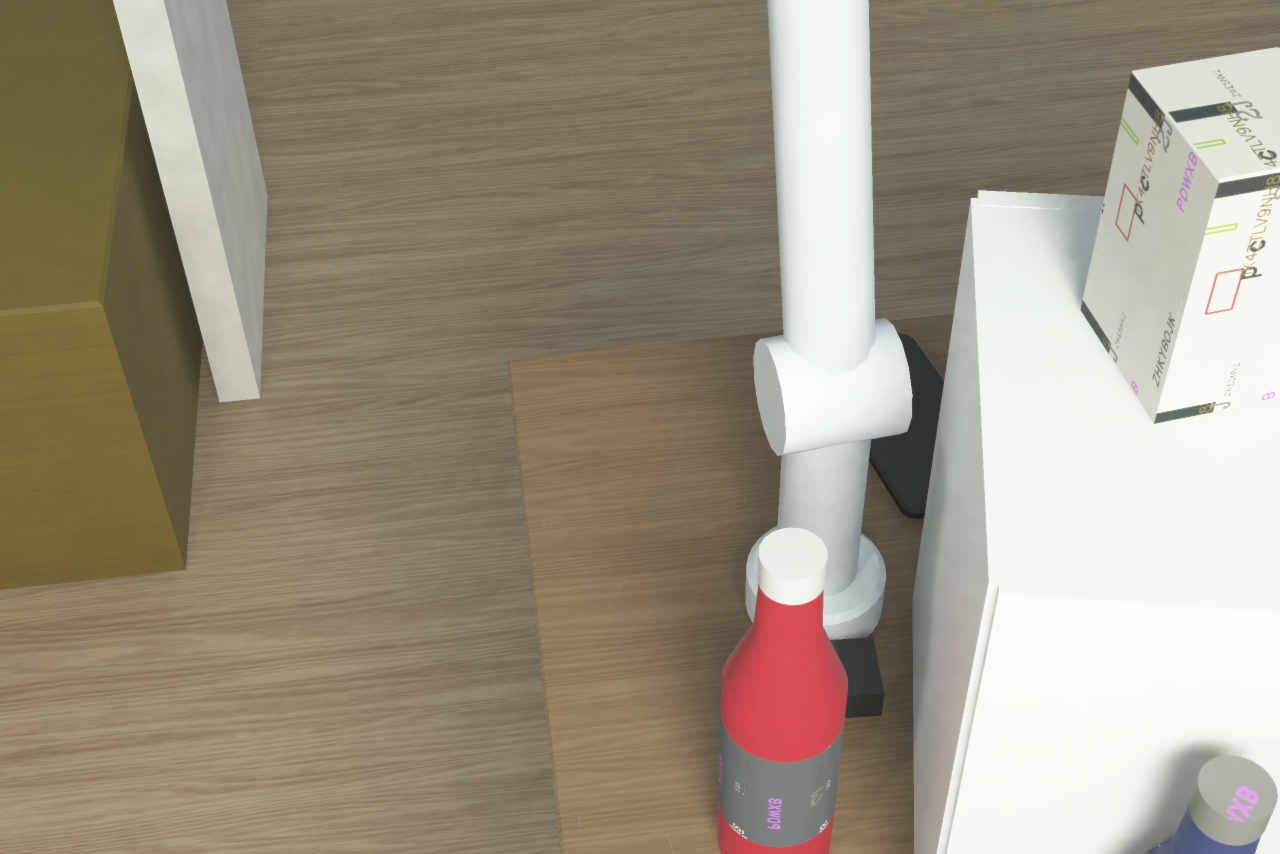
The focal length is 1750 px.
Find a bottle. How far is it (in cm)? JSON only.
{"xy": [782, 710], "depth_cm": 80.1}
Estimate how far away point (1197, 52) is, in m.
2.614
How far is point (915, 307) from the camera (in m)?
2.222
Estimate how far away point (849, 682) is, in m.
0.969
